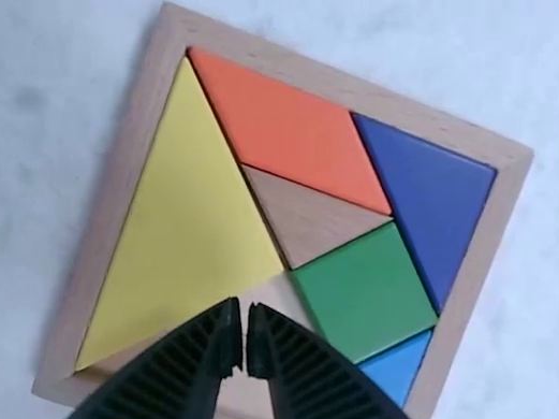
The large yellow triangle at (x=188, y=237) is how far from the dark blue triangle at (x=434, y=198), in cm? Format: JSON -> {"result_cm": 7.9}
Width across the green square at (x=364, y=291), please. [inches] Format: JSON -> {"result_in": 1.4}
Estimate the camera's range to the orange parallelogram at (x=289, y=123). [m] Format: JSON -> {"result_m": 0.150}
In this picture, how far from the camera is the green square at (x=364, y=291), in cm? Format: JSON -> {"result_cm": 15.3}
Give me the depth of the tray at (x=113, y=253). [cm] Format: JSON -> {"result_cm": 15.1}
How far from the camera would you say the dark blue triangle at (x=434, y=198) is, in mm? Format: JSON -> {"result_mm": 154}
